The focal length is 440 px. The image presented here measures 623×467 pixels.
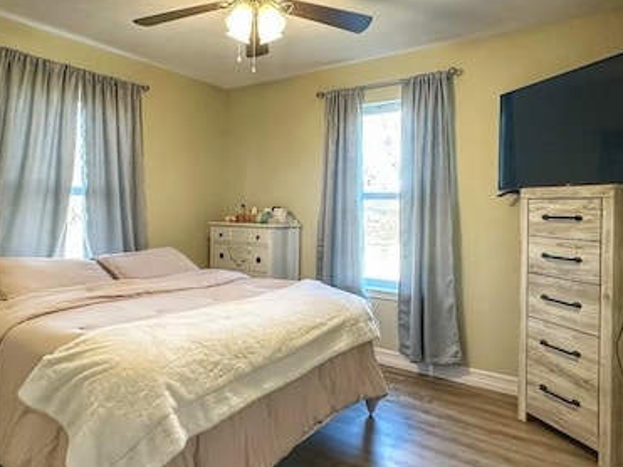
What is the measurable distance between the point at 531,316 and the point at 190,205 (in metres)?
3.02

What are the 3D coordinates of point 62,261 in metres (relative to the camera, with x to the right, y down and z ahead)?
(-1.62, 0.17, 2.82)

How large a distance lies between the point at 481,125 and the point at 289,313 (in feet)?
6.93

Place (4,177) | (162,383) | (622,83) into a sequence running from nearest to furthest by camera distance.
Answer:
1. (162,383)
2. (622,83)
3. (4,177)

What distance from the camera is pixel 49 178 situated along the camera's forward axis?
3033 mm

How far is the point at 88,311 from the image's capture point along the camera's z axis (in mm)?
2104

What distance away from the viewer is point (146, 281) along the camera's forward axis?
2924mm

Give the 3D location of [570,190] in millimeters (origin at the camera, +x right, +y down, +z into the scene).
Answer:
(1403, -243, 2403)

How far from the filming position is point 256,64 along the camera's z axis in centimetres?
374

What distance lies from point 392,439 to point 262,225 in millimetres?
2039

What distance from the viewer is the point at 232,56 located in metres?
3.53

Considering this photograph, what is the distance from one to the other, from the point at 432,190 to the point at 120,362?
2.55 metres

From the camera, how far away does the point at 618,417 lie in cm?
226

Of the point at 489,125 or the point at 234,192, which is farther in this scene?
the point at 234,192

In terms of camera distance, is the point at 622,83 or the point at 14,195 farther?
the point at 14,195

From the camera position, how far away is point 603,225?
7.37 ft

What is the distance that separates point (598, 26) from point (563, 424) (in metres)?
2.44

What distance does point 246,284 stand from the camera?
286 cm

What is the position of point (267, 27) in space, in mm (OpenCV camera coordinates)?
(-219, -1023, 2091)

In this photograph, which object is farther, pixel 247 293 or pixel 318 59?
pixel 318 59

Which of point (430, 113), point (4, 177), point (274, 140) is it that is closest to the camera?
point (4, 177)

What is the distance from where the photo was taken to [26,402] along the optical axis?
1.53 metres

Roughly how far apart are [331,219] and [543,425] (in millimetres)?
2076
